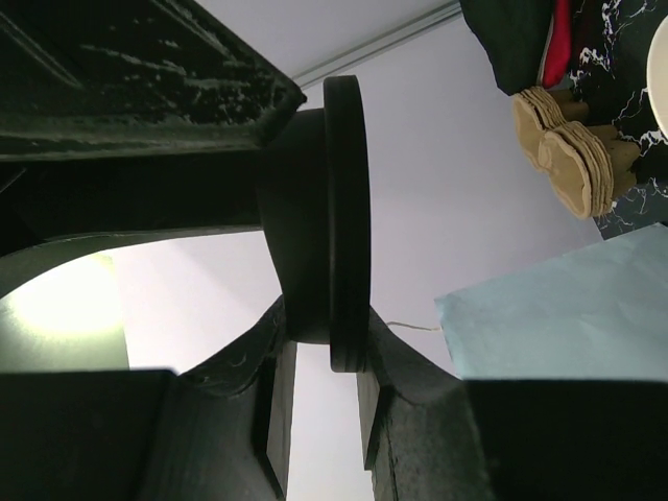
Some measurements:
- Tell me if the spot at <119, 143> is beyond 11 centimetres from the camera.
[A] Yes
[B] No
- B
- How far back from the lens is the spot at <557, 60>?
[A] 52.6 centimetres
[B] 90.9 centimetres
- A
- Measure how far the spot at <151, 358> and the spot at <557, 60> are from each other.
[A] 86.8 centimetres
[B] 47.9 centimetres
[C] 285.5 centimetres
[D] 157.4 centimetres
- A
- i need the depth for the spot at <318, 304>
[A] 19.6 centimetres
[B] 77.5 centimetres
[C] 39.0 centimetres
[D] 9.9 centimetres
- D
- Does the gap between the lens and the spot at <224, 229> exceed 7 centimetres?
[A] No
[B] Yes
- B
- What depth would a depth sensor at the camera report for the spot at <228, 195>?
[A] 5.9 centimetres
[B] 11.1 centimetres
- B
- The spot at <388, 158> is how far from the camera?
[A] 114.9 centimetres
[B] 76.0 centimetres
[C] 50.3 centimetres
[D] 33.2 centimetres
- B
